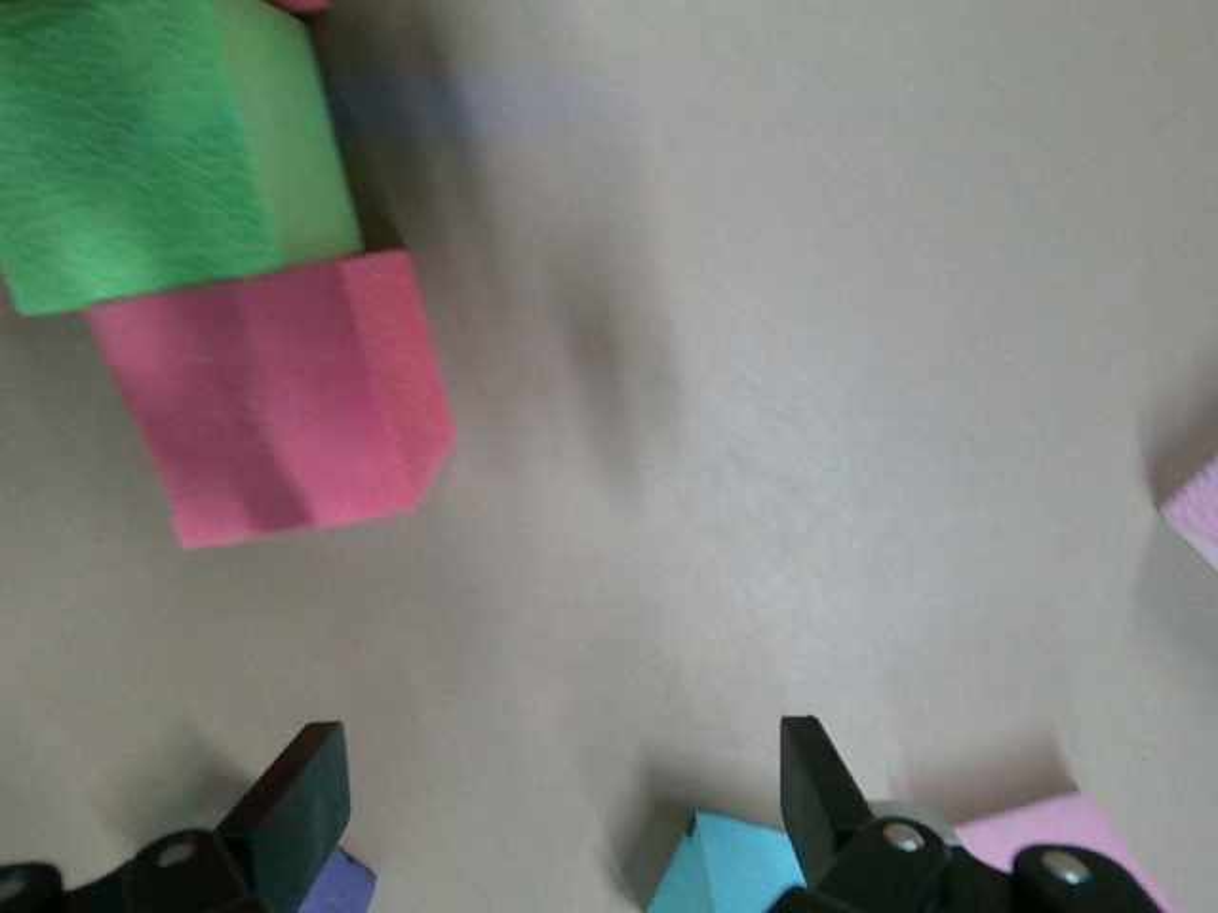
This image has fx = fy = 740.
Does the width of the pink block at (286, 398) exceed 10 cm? no
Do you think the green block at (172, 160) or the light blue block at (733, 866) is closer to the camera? green block
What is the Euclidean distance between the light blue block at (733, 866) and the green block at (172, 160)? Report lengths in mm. 269
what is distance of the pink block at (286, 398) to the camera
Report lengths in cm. 16.3
